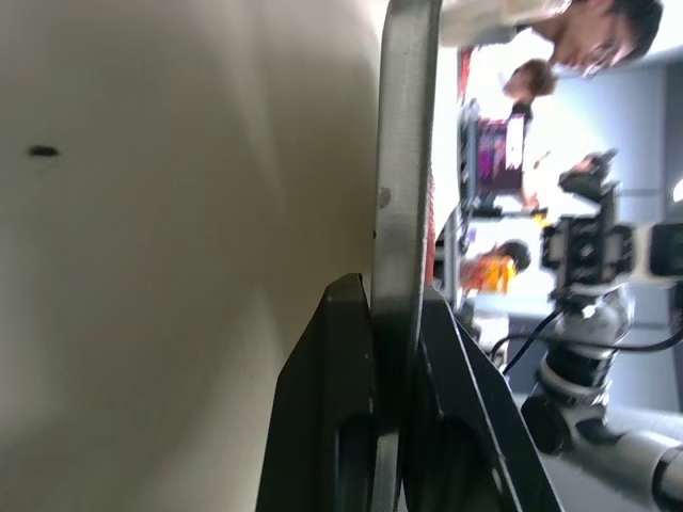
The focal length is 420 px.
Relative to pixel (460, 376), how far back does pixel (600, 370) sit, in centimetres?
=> 32.4
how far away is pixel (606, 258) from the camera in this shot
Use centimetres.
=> 32.0
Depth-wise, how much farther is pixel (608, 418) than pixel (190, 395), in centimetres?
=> 31.8
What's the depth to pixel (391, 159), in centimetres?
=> 6.2
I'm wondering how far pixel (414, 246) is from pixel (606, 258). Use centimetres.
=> 32.2
